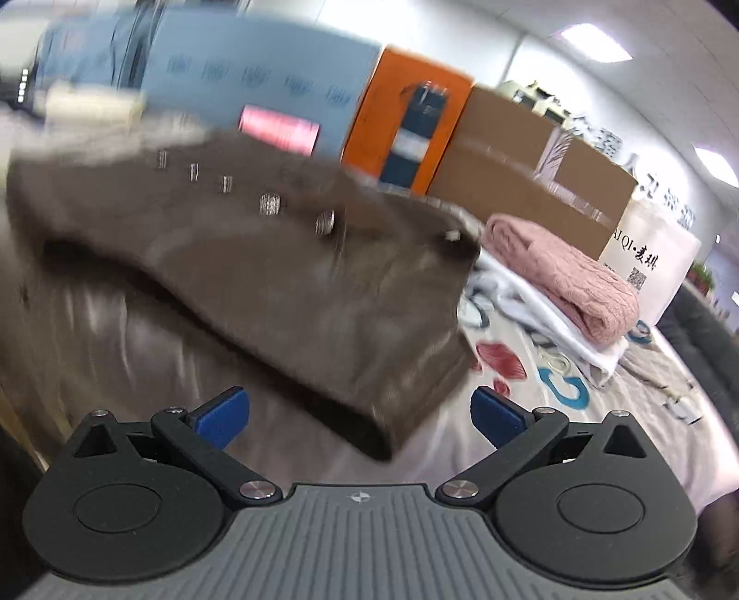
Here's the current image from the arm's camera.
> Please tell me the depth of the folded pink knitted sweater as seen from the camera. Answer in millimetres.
351 mm
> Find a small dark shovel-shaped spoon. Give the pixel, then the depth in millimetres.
not in frame
